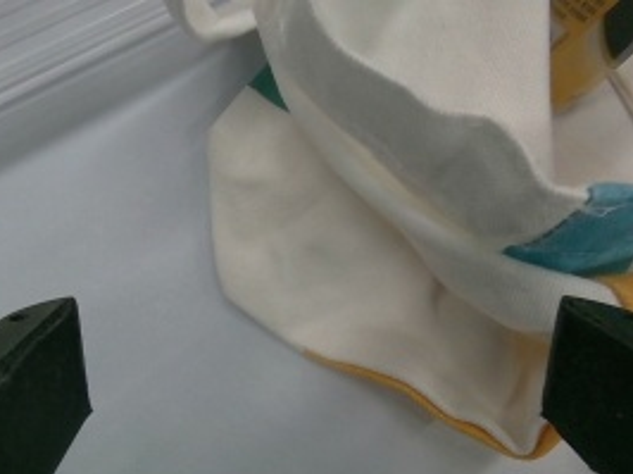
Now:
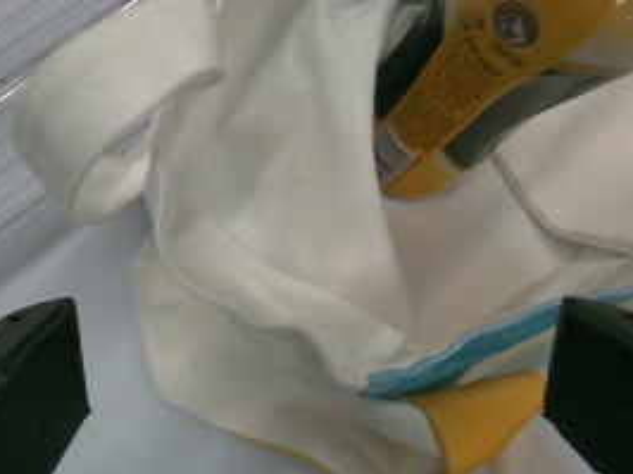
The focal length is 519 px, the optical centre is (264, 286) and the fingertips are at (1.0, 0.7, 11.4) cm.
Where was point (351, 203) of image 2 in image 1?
[512, 39]
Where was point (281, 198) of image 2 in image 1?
[410, 53]
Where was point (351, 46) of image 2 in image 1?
out of view
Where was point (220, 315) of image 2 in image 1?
[316, 195]
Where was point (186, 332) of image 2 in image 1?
[269, 217]
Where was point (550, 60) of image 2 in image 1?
out of view
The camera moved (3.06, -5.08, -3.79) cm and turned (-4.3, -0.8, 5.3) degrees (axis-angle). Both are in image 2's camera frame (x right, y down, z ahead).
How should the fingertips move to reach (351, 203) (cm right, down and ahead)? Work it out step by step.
Match in image 1: (512, 39)
Lens distortion: small
Corrected for the turn = (512, 39) rotated by (4.3, 0.8, -5.3) degrees = (505, -36)
Disparity in y = -36 - 203 = -239 px
Pixels from centre = -36 - 286 = -322 px
Depth = (focal length * move down - pixels from centre * move ahead) / disparity = (519 * (-5.08) - (-322) * (-3.79)) / (-239) = (-2636.52 - 1220.38) / (-239) = -3856.9 / (-239) = 16.1 cm
Right of the camera = (x - centre x) * depth / focal length = (351 - 264) * 16.1 / 519 = 2.7 cm
Down from the camera = (y - centre y) * depth / focal length = (203 - 286) * 16.1 / 519 = -2.6 cm
From the fingertips = (right, down, depth) - fingertips = (2.7, -2.6, 16.1) - (1.0, 0.7, 11.4) = (1.7, -3.3, 4.7) cm
Would the fingertips close on that exact spot? no
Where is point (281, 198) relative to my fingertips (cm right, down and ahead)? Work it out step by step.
Match in image 1: (410, 53)
Lens distortion: small
Corrected for the turn = (410, 53) rotated by (4.3, 0.8, -5.3) degrees = (399, -10)
Disparity in y = -10 - 198 = -208 px
Pixels from centre = -10 - 286 = -296 px
Depth = (focal length * move down - pixels from centre * move ahead) / disparity = (519 * (-5.08) - (-296) * (-3.79)) / (-208) = (-2636.52 - 1121.84) / (-208) = -3758.36 / (-208) = 18.1 cm
Right of the camera = (x - centre x) * depth / focal length = (281 - 264) * 18.1 / 519 = 0.6 cm
Down from the camera = (y - centre y) * depth / focal length = (198 - 286) * 18.1 / 519 = -3.1 cm
From the fingertips = (right, down, depth) - fingertips = (0.6, -3.1, 18.1) - (1.0, 0.7, 11.4) = (-0.4, -3.8, 6.7) cm
Would the fingertips close on that exact spot? no
